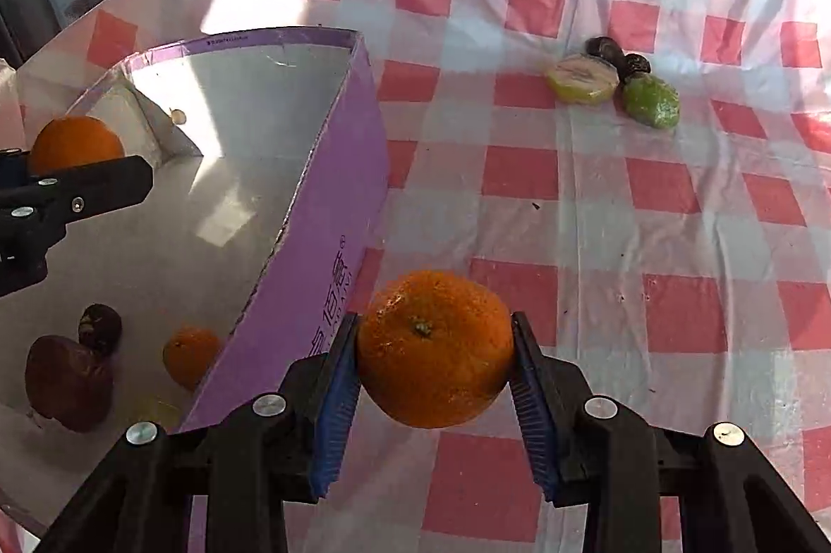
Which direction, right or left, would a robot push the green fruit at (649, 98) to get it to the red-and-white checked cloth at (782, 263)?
right
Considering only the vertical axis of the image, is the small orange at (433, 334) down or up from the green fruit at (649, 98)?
down
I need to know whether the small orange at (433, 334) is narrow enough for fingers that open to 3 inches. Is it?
yes
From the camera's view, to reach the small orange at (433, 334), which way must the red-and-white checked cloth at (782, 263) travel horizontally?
left
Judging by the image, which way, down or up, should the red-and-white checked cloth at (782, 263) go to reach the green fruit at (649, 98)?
up
